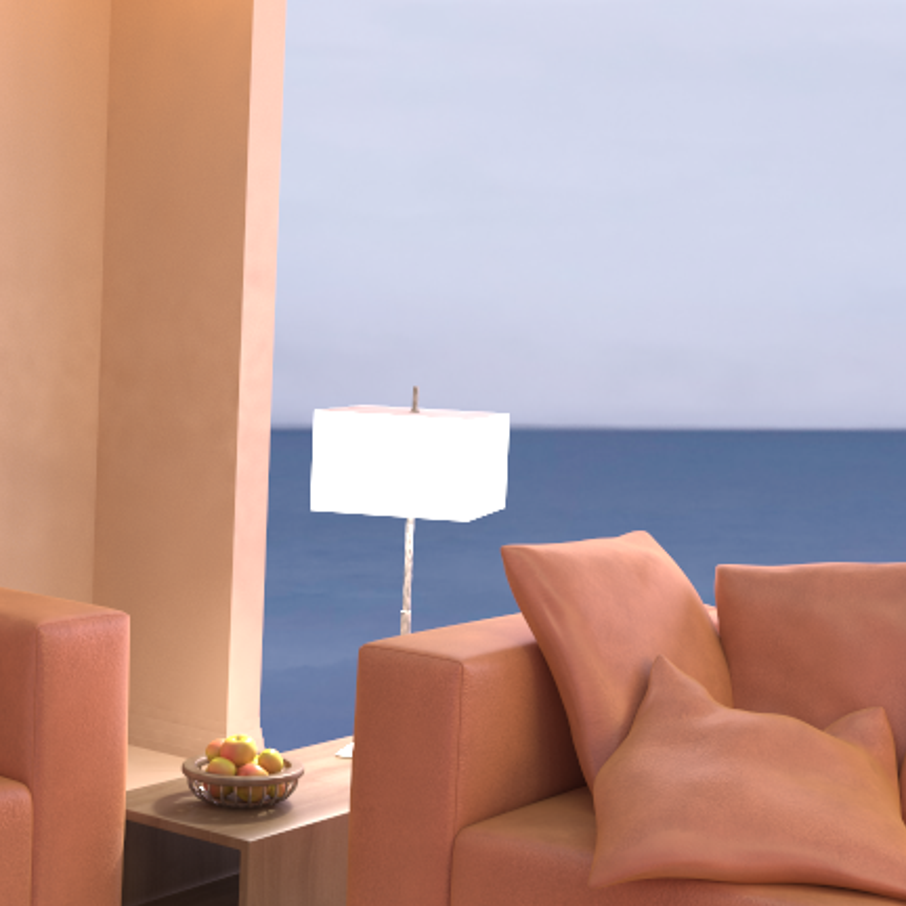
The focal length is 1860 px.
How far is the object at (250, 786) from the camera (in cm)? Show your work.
Endpoints: (182, 767), (302, 776)
Real size ≈ 23.3 cm
Apparent size = sqrt((302 - 182)^2 + (776 - 767)^2) = 120 px
Depth = focal length * real size / apparent size = 1860 * 23.3 / 120 = 361.1 cm
